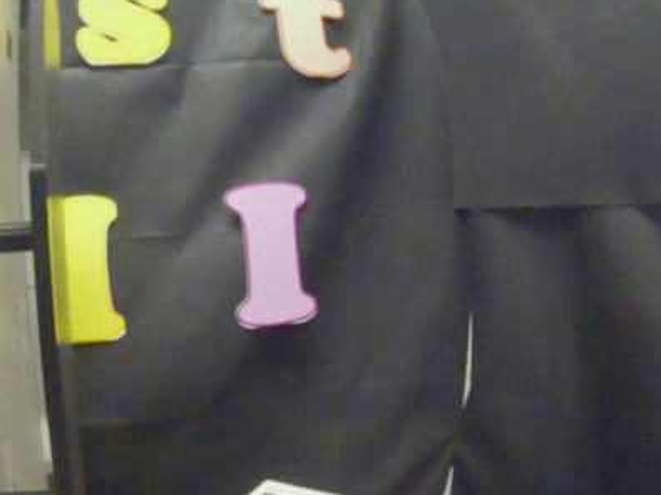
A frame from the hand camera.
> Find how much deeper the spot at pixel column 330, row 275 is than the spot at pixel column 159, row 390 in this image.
Approx. 18.6 centimeters.
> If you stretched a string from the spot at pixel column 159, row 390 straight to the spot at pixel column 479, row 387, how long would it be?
Approx. 66.6 centimeters.
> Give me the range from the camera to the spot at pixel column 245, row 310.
Approx. 91.4 centimeters.
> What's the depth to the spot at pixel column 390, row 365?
Approx. 104.0 centimeters.
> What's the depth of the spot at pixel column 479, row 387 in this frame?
Approx. 108.5 centimeters.
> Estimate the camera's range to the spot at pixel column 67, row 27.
Approx. 90.6 centimeters.
